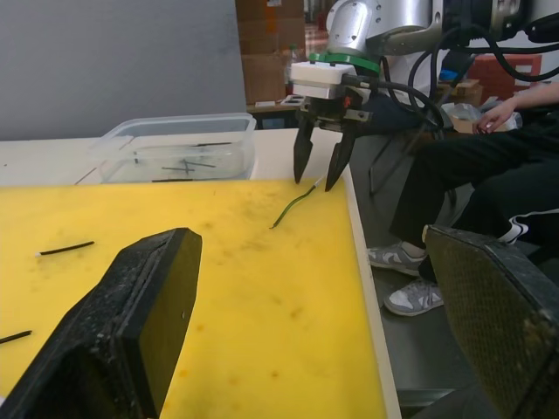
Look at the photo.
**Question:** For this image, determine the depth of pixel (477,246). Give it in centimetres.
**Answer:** That's 7.7 cm.

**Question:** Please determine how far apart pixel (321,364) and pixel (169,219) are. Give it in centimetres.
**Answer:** Around 21.6 cm, point to point.

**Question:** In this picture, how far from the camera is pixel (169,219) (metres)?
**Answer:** Looks like 0.347 m.

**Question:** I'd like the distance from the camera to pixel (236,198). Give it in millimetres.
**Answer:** Close to 376 mm.

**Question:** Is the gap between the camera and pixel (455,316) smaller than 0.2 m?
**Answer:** Yes.

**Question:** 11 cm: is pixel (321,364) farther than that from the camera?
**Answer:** Yes.

